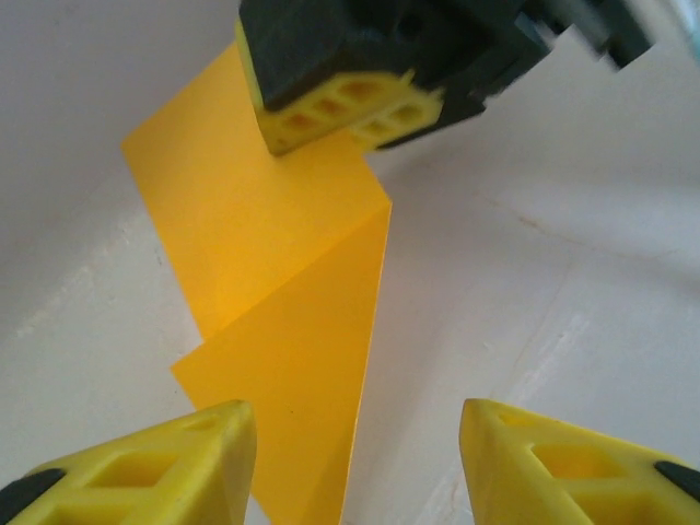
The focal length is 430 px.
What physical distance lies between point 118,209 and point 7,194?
0.157 feet

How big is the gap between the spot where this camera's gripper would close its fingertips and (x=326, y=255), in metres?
0.048

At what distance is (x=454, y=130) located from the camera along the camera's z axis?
0.669 feet

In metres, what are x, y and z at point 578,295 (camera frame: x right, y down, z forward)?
(0.101, 0.015, 0.191)

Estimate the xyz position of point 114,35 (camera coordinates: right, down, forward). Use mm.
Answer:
(-112, -108, 202)

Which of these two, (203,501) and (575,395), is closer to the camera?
(203,501)

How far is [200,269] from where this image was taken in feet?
0.523

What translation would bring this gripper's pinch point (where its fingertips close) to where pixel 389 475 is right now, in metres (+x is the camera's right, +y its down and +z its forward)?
(0.014, 0.049, 0.076)

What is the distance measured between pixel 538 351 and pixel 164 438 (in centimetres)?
15.8

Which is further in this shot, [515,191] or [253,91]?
[515,191]

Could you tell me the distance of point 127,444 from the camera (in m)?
0.072

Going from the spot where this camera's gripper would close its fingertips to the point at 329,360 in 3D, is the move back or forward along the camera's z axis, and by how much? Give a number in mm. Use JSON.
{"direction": "forward", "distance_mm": 30}

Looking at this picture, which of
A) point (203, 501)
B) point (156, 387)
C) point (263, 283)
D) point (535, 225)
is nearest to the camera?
point (203, 501)

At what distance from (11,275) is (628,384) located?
26.4 centimetres

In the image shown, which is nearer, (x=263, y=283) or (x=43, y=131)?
(x=263, y=283)

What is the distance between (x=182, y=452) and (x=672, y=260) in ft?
0.723

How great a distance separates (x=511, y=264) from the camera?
192mm

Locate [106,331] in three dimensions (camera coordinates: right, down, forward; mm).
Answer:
(-99, 28, 173)

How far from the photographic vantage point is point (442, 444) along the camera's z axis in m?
0.173

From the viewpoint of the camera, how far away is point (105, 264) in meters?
0.179

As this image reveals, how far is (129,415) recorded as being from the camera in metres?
0.167

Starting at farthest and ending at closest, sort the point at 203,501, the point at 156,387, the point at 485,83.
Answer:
the point at 156,387 → the point at 485,83 → the point at 203,501

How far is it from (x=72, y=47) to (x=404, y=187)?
0.552ft

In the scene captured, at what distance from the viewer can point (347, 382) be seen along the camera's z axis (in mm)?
122

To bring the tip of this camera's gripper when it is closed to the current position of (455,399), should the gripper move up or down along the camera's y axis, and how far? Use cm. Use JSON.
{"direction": "down", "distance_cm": 2.2}

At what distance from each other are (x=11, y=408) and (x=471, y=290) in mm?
191

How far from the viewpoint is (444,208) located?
195mm
